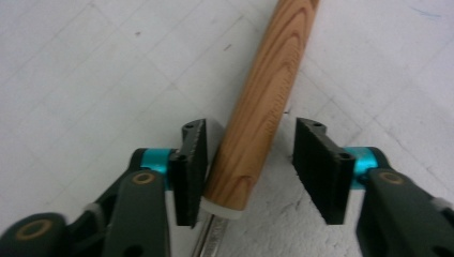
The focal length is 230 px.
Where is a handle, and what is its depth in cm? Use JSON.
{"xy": [262, 107], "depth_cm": 8.8}
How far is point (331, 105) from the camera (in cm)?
10.8
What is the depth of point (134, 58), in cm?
10.7
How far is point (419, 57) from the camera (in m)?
0.108
